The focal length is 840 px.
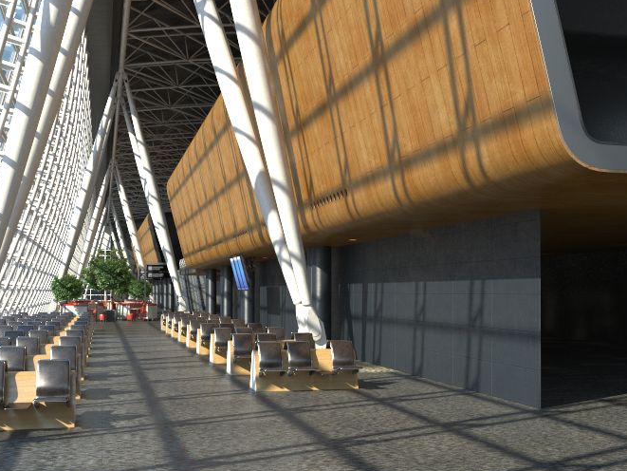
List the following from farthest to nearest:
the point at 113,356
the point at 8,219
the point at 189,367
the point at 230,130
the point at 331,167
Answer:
the point at 230,130
the point at 113,356
the point at 189,367
the point at 8,219
the point at 331,167

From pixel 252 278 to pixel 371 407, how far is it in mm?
22455

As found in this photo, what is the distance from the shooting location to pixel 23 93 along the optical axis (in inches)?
688

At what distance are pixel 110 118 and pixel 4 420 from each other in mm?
45942

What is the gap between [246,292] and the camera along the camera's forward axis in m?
34.7

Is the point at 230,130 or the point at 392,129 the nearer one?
the point at 392,129

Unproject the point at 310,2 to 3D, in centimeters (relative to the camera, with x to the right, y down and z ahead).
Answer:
(-5, -424, 1553)

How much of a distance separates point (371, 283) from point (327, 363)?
18.3 feet

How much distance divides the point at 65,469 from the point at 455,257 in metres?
9.23

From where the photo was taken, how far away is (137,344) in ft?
92.0

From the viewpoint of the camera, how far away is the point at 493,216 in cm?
1413

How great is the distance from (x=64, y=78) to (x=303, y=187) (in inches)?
262

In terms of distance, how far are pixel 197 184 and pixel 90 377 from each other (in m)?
18.7

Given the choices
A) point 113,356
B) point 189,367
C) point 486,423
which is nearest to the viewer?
point 486,423

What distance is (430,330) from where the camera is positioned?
16.8 m

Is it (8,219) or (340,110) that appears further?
(8,219)

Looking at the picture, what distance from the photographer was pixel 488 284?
14.3 meters

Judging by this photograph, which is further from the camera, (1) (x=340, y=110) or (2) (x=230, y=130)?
(2) (x=230, y=130)

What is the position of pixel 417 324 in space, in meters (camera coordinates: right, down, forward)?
(2.19, 1.87, 17.47)

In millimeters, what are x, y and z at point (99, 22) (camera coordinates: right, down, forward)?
(-9787, -9696, 38914)

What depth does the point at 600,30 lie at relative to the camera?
15722 mm

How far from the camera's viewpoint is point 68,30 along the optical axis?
2094 centimetres

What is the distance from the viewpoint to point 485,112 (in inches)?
400
